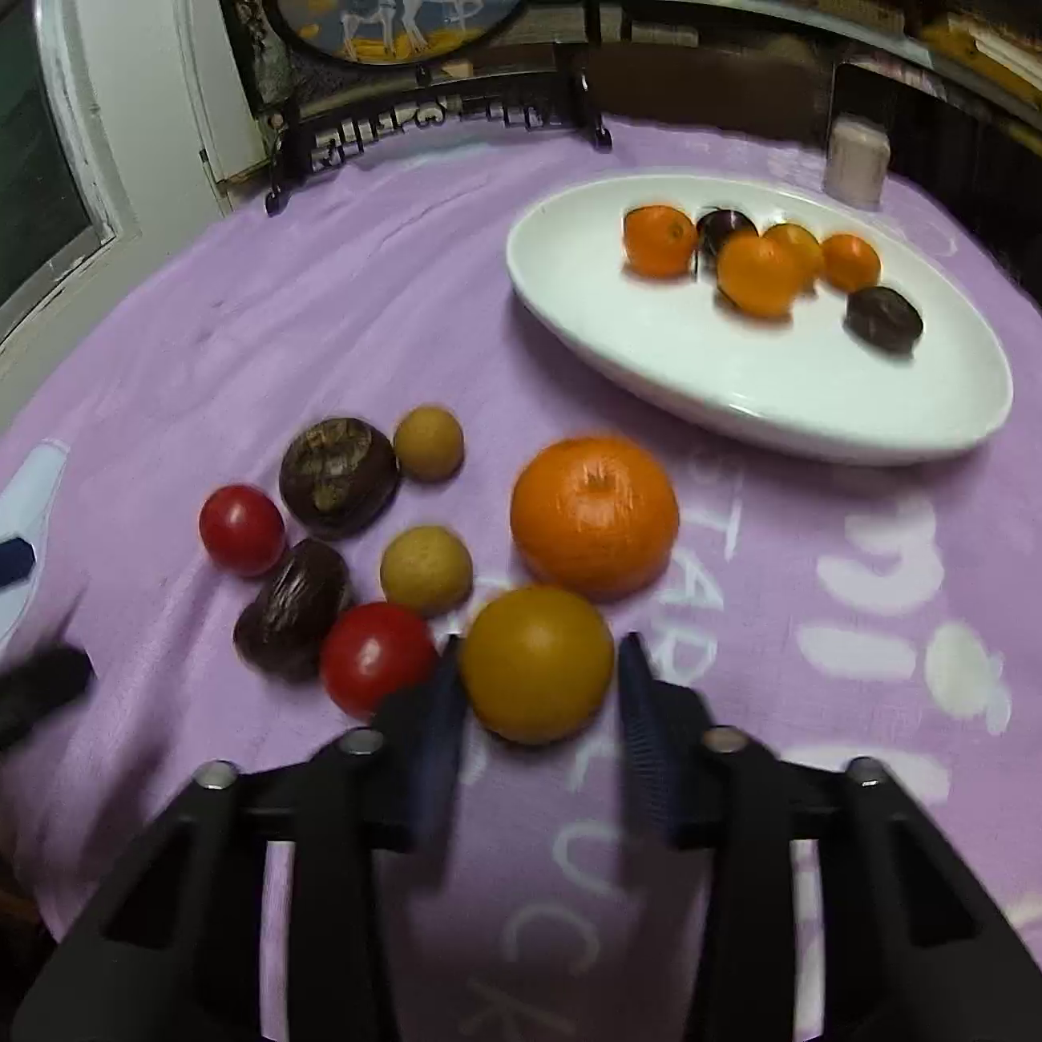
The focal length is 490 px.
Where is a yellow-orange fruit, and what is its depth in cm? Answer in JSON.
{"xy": [535, 661], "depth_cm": 10.0}
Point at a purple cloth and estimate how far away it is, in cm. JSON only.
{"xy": [910, 721], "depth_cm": 10.5}
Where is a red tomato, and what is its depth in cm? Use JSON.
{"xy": [375, 657], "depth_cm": 10.6}
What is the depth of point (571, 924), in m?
0.089
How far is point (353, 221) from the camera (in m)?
0.317
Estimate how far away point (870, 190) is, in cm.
32.2
